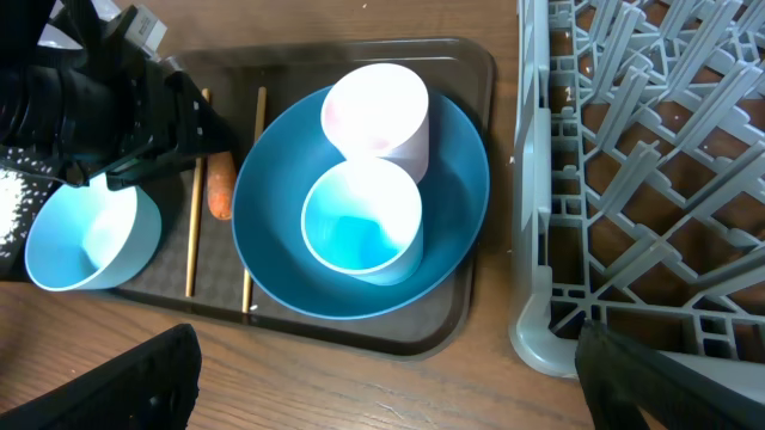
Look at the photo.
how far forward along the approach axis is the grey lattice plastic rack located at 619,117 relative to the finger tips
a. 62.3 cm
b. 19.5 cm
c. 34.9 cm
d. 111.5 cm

b

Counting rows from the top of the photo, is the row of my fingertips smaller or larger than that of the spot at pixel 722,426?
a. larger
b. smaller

b

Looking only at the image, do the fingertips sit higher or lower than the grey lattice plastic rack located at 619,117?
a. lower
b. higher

a

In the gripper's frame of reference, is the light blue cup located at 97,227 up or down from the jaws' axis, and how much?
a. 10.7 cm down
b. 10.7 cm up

a

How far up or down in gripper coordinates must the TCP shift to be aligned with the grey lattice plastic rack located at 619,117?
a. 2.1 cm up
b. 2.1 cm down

a

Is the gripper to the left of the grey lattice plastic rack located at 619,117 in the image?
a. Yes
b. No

a

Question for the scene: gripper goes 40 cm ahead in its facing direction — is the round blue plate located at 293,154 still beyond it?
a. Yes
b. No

b

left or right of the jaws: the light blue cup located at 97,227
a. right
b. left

b

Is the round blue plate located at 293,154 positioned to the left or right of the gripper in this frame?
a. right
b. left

b

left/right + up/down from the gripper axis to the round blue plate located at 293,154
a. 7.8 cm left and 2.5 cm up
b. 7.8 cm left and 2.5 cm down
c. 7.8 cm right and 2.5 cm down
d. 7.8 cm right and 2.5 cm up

b

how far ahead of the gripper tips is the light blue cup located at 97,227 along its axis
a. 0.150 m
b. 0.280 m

b

